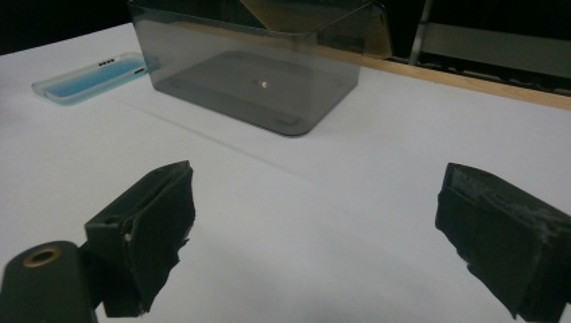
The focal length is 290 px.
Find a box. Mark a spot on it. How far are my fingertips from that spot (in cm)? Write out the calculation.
Where the fingertips would meet: at (307, 183), depth ≈ 11.2 cm
Box: at (255, 58), depth ≈ 25.4 cm
Ahead = object depth - fingertip depth = 25.4 - 11.2 = 14.2 cm
Right of the fingertips ≈ -3.4 cm
Down from the fingertips ≈ -9.8 cm
Distance = sqrt(ahead^2 + right^2 + down^2) = sqrt(14.2^2 + (-3.4)^2 + (-9.8)^2) = 17.6 cm
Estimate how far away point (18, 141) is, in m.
0.28
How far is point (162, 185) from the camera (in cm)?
7.4
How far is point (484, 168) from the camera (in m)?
0.25
